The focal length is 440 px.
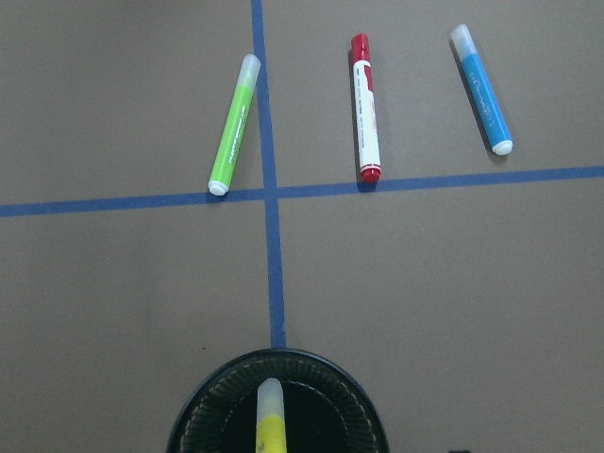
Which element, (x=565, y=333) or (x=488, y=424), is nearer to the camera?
(x=488, y=424)

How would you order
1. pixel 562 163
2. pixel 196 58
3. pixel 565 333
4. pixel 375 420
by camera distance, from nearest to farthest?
1. pixel 375 420
2. pixel 565 333
3. pixel 562 163
4. pixel 196 58

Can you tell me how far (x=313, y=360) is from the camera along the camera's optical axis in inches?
10.04

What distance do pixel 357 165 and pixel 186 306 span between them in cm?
16.3

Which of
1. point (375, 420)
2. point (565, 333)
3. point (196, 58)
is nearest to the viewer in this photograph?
point (375, 420)

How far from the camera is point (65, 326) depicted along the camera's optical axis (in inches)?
11.29

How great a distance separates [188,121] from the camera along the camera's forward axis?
351mm

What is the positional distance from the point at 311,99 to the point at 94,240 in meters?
0.199

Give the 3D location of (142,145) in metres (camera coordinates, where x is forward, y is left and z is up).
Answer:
(0.341, 0.124, 0.064)

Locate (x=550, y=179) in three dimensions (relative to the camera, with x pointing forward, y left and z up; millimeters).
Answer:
(336, -191, 37)

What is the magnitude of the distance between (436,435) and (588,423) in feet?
0.315

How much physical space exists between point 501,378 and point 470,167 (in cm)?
15.5

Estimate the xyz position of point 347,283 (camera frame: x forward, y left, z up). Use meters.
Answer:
(0.301, -0.031, -0.038)

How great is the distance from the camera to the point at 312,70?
37.3 cm

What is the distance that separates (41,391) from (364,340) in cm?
20.5

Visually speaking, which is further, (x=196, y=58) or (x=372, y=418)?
(x=196, y=58)

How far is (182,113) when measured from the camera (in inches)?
13.92

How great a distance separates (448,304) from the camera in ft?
0.974

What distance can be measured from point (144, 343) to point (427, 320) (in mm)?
186

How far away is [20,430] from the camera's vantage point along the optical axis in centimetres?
26.2

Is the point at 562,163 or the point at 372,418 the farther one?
the point at 562,163

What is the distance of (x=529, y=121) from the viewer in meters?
0.357

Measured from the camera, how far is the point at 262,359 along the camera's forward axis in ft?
0.834
